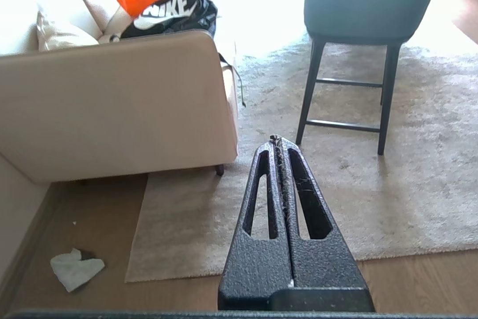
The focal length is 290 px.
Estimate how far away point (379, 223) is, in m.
1.055
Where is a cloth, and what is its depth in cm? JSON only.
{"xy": [76, 269], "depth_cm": 102.0}
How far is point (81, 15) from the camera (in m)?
1.247
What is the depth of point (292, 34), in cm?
205.0
